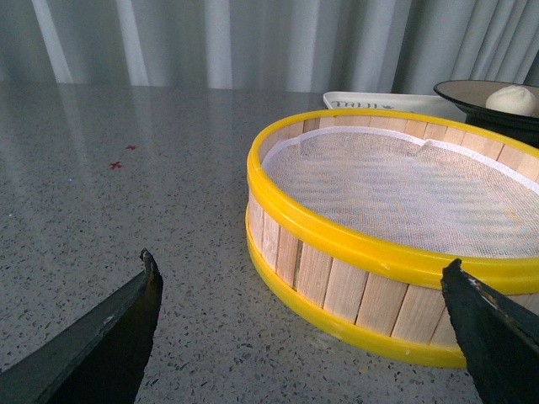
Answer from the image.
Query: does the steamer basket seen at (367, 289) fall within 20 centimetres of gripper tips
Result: Yes.
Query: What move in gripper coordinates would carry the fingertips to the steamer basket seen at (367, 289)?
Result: 3.8 centimetres to the right, 4.5 centimetres down and 4.1 centimetres forward.
